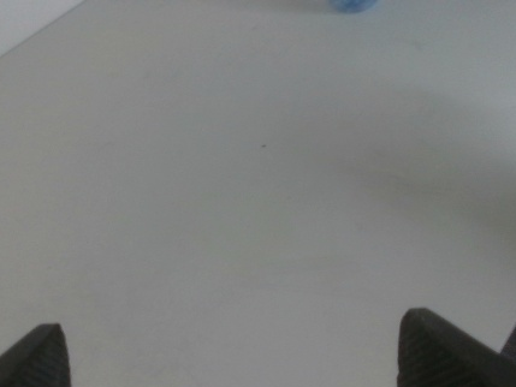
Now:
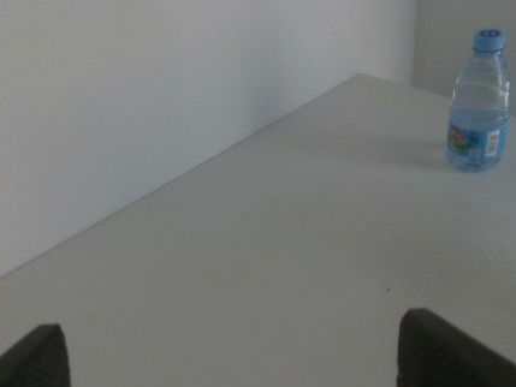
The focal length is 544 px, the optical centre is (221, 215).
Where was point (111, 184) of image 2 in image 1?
out of view
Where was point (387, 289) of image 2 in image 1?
[267, 145]
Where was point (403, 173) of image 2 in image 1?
[283, 19]
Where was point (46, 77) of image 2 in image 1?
out of view
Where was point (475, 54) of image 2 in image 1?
out of view
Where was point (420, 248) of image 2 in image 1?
[299, 100]
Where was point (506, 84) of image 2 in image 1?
out of view
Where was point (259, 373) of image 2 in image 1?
[138, 244]
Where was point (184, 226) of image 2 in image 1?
[46, 92]
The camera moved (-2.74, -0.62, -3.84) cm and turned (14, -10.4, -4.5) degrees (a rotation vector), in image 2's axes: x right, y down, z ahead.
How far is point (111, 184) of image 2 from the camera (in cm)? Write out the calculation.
Match in image 1: out of view, so can't triangulate
Estimated depth ≈ 71.1 cm
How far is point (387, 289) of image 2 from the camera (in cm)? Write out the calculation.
Match in image 1: (267, 145)
Lens distortion: small
With the camera's turn undone = (267, 145) rotated by (-14, 10.4, 4.5) degrees = (370, 287)
Parallax in x = 370 - 387 = -17 px
Pixels from centre = 370 - 221 = 149 px
Depth = (focal length * move right - pixels from centre * move ahead) / parallax = (544 * (-2.74) - 149 * (-3.84)) / (-17) = (-1490.56 - (-572.16)) / (-17) = -918.4 / (-17) = 54.0 cm
